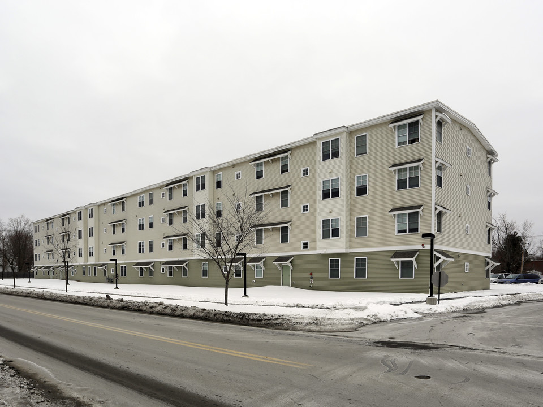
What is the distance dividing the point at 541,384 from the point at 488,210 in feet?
109

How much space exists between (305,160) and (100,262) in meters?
42.3

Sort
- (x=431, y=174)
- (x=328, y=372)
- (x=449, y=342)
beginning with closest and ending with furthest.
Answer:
(x=328, y=372) < (x=449, y=342) < (x=431, y=174)

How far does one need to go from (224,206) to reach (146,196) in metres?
16.9

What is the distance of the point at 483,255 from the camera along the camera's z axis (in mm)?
34326

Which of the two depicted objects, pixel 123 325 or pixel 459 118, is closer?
pixel 123 325

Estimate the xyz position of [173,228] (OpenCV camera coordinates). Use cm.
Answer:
(-1164, 300, 4728)

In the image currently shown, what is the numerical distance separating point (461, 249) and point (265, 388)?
2780 cm

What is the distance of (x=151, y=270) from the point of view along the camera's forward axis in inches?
2004

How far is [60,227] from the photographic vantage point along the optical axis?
73708mm

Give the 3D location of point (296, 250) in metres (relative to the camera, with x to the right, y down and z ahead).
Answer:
(2.15, 4.04, 33.95)

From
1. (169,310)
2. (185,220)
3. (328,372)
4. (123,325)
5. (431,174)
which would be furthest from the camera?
(185,220)

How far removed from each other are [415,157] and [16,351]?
25037 millimetres

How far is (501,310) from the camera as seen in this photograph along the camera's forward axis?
19127 mm

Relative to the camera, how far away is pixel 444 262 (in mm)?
27994

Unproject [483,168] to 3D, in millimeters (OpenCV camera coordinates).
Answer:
(18565, -3098, 34922)

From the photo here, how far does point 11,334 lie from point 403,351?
1211 centimetres

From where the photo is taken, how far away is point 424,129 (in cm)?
2728

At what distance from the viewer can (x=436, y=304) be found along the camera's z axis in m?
19.6

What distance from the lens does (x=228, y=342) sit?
1072 cm

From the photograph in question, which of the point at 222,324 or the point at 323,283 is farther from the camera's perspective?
the point at 323,283

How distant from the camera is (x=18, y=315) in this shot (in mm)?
18338
